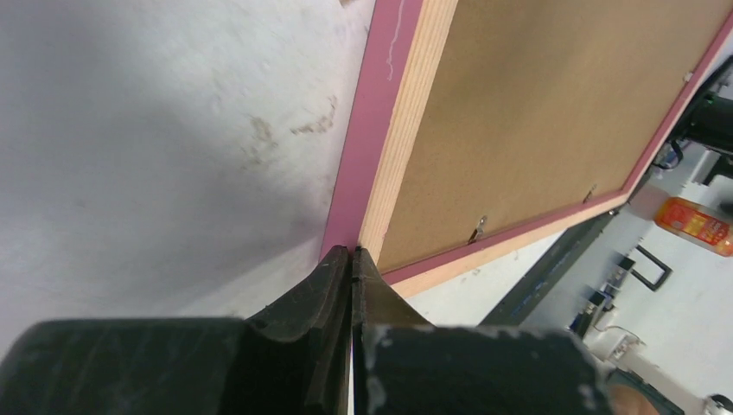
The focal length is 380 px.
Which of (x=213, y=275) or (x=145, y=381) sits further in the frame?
(x=213, y=275)

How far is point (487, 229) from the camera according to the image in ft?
0.809

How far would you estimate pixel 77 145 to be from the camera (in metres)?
0.088

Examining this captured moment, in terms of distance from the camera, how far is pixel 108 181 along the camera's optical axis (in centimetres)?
9.7

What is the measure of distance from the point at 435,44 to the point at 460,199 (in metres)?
0.098

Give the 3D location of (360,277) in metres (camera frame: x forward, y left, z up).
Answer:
(0.107, 0.001, -0.018)

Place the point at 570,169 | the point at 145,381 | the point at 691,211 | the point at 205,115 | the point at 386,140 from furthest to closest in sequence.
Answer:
the point at 691,211 → the point at 570,169 → the point at 386,140 → the point at 205,115 → the point at 145,381

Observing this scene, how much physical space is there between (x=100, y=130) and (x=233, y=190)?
41 mm

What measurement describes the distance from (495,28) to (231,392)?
167mm

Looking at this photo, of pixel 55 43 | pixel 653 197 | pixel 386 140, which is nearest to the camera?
pixel 55 43

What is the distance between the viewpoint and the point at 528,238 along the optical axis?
0.957ft

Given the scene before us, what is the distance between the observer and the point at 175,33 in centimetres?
9.0

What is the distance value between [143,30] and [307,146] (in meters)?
0.059

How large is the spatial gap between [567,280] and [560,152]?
0.362 m

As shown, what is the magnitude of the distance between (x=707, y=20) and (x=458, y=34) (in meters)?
0.367

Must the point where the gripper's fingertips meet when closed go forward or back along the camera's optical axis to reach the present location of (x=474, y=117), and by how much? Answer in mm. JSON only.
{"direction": "forward", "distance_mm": 26}

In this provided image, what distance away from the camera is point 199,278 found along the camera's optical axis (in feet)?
0.430

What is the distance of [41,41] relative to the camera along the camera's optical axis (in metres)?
0.076

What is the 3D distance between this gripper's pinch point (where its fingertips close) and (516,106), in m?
0.122

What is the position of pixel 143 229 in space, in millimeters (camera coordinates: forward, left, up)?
(109, 65, -5)

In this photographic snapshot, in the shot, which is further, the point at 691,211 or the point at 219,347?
the point at 691,211

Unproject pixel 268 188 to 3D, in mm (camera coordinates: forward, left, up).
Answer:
(130, 33, 8)

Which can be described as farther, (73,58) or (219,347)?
(73,58)

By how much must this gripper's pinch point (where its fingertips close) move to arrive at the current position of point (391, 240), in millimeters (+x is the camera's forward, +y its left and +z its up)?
(27, -18, 3)

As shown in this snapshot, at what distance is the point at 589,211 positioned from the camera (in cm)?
36.9

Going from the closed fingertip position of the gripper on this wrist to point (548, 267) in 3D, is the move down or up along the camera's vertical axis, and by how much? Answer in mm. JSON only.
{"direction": "down", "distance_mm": 49}

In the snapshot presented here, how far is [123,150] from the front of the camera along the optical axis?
3.75 inches
